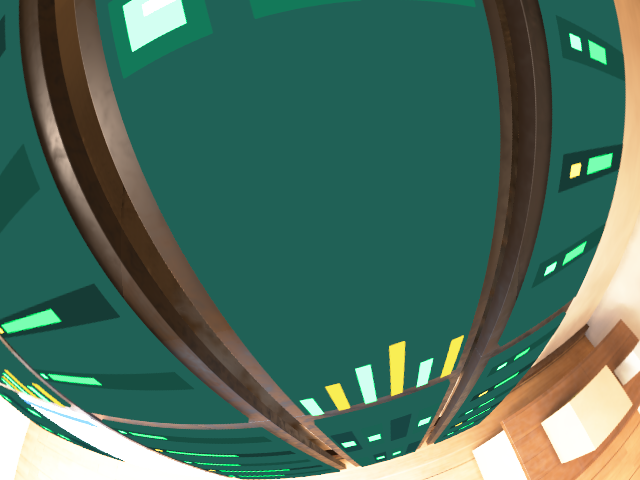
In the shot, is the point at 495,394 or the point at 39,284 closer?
the point at 39,284

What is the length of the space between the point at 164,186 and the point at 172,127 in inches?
2.43

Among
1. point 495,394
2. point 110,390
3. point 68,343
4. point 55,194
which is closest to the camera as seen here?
point 55,194

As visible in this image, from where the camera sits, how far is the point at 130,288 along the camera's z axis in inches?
11.82

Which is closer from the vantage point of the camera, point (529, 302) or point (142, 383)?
point (142, 383)

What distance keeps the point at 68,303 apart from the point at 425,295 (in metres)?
0.597

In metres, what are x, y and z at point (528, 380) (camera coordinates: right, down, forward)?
(1.952, 1.316, 1.544)

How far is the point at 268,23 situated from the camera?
0.533ft

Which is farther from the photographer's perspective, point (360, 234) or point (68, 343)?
point (68, 343)

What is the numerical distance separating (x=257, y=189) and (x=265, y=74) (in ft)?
0.366

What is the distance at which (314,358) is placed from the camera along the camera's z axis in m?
0.399

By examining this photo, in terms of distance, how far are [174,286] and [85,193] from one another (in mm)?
379

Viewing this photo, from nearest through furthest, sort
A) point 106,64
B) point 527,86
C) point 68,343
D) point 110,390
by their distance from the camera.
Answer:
point 106,64
point 527,86
point 68,343
point 110,390

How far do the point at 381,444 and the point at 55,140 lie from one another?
1.437m

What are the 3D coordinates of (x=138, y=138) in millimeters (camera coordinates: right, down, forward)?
(-180, -101, 193)

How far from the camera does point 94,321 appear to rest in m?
0.296

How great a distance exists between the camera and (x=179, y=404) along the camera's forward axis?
465 mm

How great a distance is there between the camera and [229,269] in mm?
285

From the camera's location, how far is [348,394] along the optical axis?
0.498 m

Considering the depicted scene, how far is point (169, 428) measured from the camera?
60.3 cm

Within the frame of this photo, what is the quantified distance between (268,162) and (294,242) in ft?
0.305

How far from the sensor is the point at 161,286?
54.9 cm

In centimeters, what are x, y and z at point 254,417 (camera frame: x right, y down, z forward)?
(-17.9, 48.6, 56.1)
